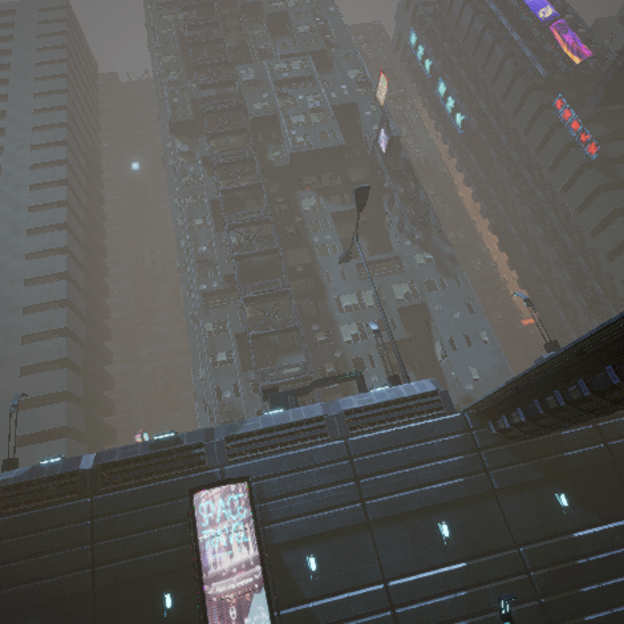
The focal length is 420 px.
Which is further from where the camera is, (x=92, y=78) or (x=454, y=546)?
(x=92, y=78)

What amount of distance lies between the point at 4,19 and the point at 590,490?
3207 inches

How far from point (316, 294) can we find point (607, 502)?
25741mm

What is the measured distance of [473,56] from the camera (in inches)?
2333

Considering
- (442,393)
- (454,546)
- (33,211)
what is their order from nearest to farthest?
(454,546) < (442,393) < (33,211)

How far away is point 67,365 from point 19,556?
22816 mm

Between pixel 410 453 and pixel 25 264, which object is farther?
pixel 25 264

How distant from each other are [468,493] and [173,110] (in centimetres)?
4785

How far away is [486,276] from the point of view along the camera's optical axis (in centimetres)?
7034

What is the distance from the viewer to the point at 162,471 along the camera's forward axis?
1969cm

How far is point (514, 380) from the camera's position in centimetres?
1701

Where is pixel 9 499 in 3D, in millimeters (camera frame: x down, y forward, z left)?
(8619, 18422, 13865)

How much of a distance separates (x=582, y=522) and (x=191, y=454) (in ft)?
59.0

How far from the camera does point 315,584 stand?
1797 centimetres

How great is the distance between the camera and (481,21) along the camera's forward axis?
56.0m

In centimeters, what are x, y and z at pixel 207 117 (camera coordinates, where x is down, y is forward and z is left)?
(-2370, 5092, 1282)

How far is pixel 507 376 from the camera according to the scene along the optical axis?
3787cm

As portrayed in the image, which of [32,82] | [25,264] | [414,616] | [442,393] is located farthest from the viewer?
[32,82]

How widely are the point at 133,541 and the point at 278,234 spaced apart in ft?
95.7

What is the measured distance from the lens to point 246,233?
140ft

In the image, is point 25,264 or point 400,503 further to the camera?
point 25,264

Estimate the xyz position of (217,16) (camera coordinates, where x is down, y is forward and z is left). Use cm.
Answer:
(-3806, 5393, 1236)

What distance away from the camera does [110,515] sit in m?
18.3
